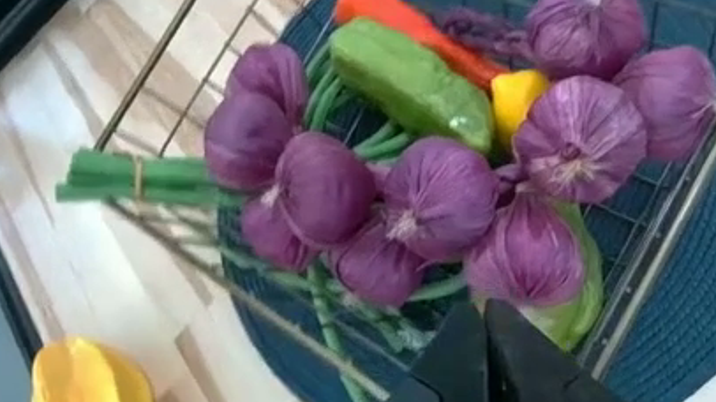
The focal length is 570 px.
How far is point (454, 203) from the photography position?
8.69 inches

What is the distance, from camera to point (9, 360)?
49.4 centimetres

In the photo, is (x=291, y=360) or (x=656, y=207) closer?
(x=656, y=207)

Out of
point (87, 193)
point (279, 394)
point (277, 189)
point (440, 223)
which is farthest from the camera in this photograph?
point (279, 394)

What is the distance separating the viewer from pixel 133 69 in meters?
0.54

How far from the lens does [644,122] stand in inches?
8.87

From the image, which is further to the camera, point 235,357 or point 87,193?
point 235,357

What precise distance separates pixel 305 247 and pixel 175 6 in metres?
0.35

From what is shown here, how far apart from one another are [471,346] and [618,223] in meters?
0.26

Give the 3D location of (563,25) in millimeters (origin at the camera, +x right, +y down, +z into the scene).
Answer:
(89, -76, 245)

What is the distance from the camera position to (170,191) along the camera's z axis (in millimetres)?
317

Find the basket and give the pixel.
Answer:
(692, 194)

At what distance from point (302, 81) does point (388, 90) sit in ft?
0.17

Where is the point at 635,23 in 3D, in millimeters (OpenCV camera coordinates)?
(122, -78, 243)

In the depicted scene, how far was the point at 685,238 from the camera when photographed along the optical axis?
0.30 m

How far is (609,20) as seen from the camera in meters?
0.24

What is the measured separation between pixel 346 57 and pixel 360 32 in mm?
16

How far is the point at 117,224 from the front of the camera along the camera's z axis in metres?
0.49
